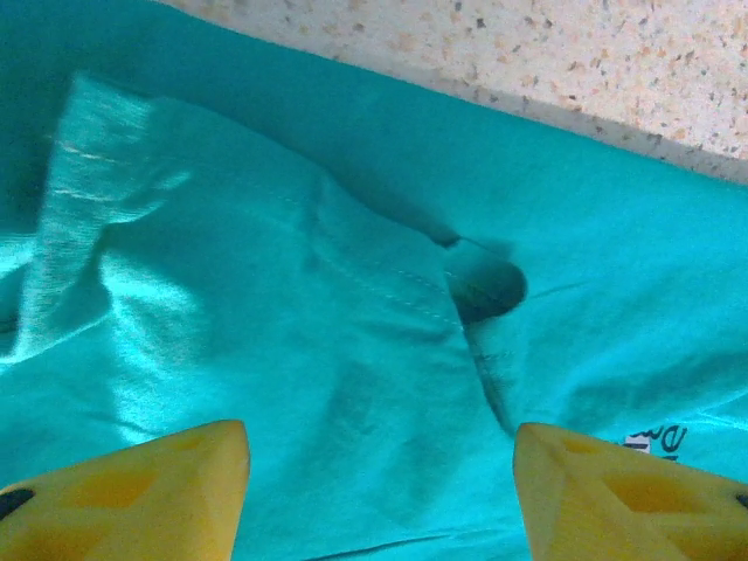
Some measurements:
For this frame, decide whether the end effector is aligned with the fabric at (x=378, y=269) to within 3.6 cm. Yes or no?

Yes.

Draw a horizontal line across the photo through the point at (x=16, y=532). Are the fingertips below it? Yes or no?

No.

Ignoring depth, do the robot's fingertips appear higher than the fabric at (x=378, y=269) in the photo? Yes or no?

No.

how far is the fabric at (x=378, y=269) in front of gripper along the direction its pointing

Looks like 0.051 m.

